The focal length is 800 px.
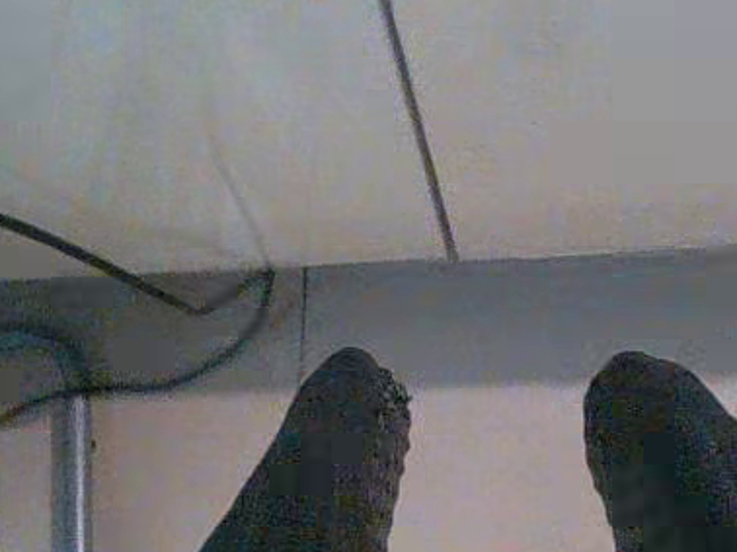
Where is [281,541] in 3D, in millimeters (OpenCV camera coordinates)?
(-7, 22, 66)

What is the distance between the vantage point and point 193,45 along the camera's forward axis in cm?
38.2

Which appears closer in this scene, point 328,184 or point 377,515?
point 377,515

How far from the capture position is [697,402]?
0.08m

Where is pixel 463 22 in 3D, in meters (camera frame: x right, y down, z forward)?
(0.042, -0.111, 0.354)

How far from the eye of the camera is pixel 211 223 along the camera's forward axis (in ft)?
1.93

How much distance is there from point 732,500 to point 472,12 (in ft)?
1.03

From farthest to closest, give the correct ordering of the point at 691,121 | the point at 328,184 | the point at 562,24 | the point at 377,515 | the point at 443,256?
the point at 443,256 → the point at 328,184 → the point at 691,121 → the point at 562,24 → the point at 377,515

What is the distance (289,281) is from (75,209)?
0.672ft

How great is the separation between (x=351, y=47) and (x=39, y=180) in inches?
9.68

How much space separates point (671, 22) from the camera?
343mm

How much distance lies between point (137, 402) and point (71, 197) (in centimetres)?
22.8

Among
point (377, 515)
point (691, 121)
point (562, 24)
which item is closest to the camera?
point (377, 515)

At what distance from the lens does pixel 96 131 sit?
46.2cm

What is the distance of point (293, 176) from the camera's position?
1.656 feet

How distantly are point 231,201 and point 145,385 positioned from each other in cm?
23.8

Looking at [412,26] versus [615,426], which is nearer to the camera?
[615,426]

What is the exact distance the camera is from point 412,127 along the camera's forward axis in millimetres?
442

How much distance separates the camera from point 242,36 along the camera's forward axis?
1.225 ft

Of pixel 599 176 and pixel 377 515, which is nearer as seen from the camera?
pixel 377 515

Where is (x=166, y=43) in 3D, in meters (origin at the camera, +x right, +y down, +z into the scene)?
(-0.092, -0.106, 0.381)

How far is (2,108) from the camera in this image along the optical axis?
0.44 m

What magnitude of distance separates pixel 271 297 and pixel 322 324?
0.05 metres
